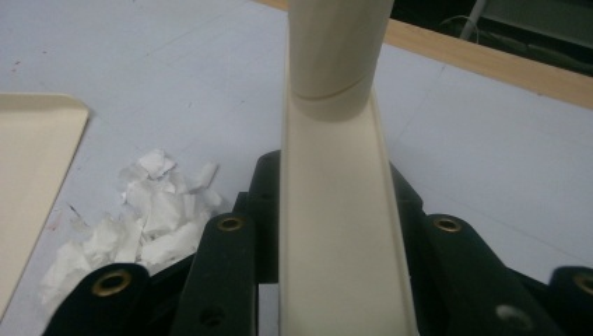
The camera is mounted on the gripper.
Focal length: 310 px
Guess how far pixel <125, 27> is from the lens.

12.6 inches

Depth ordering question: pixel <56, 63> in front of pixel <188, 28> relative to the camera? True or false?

true

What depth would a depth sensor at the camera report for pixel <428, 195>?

7.5 inches

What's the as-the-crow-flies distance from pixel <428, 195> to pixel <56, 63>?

13.0 inches

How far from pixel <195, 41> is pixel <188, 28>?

1.1 inches

